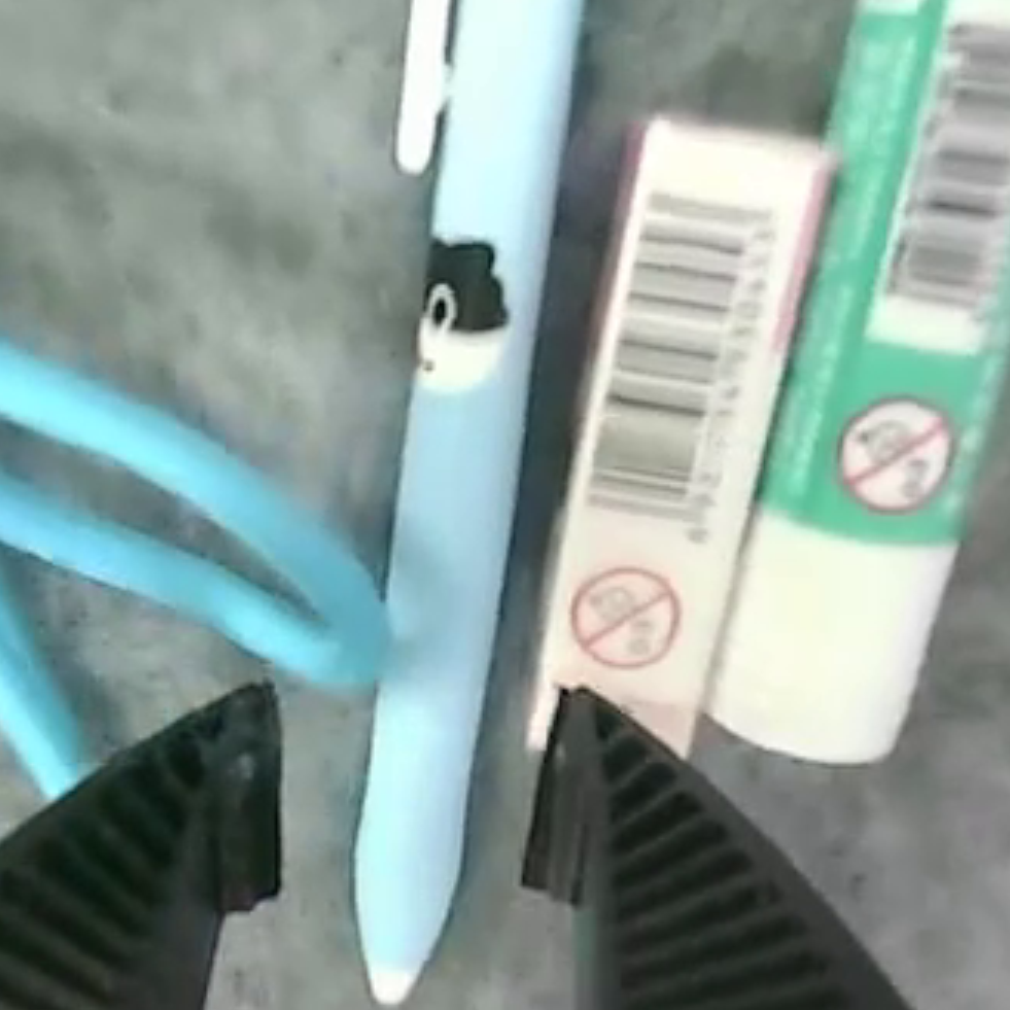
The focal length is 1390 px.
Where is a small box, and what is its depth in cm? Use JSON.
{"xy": [668, 455], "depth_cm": 13.4}
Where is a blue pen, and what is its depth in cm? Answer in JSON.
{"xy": [498, 239], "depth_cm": 13.0}
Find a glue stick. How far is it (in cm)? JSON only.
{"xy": [931, 208], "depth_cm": 12.2}
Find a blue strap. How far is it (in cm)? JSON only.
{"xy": [38, 393], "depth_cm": 12.2}
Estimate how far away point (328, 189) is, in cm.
13.4
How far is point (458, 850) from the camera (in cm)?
15.4
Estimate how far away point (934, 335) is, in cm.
12.6
